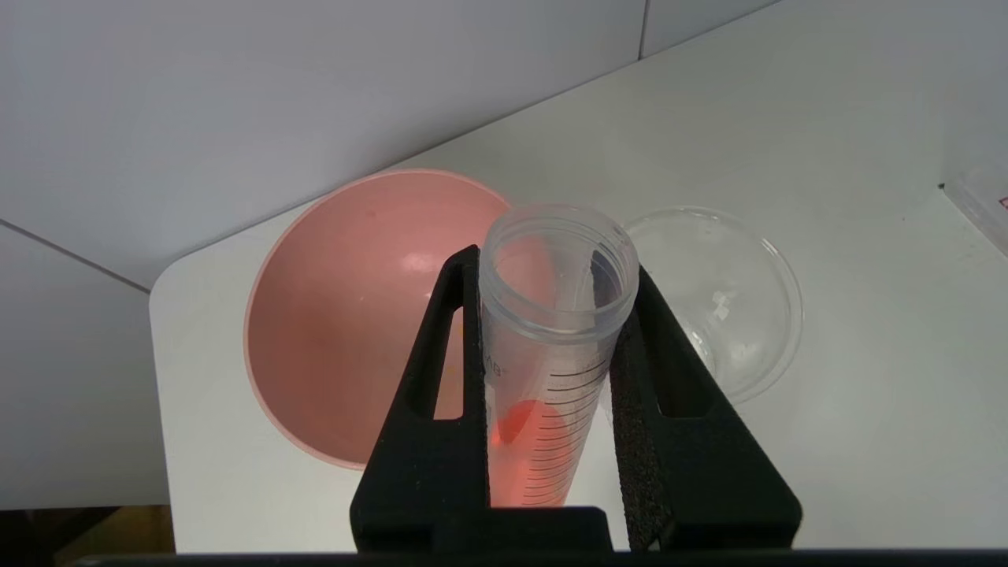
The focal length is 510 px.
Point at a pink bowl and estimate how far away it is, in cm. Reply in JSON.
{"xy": [348, 274], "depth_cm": 29.0}
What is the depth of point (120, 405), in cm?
50.5
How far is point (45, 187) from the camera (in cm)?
26.8
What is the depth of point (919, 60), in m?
0.34
